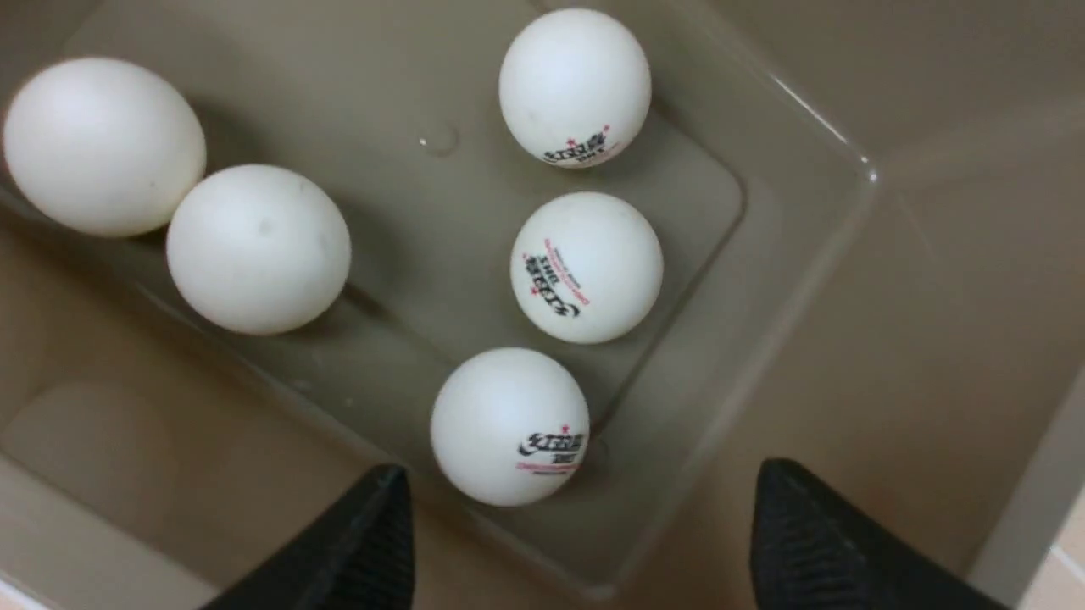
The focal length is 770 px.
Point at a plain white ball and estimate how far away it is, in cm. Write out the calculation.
Pixel: (586, 265)
Edges: (532, 321), (640, 214)
Size in pixels = sqrt((640 - 532)**2 + (321 - 214)**2) = 152 px
Physical size ~ 3.7 cm
Depth = focal length * physical size / size in pixels = 770 * 3.7 / 152 = 18.7 cm
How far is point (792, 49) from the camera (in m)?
0.231
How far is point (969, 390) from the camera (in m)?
0.173
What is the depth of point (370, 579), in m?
0.095
